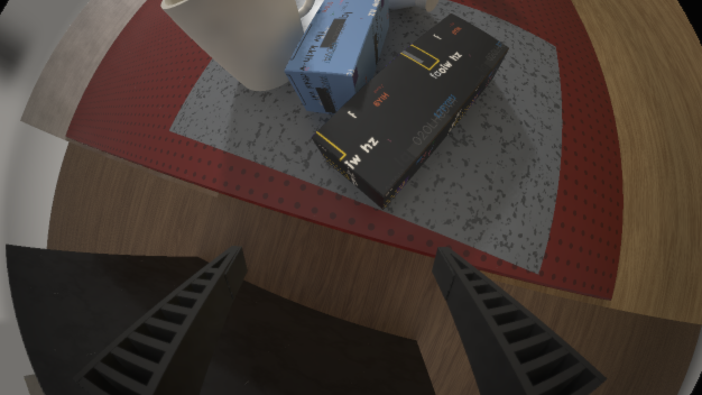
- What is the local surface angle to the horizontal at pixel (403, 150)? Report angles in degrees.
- 0°
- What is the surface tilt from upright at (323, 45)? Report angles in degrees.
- 90°
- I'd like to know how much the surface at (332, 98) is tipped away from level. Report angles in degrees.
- 90°
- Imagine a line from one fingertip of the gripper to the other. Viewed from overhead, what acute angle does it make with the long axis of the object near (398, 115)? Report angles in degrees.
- 47°
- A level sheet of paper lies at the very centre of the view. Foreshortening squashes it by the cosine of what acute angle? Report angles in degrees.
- 14°
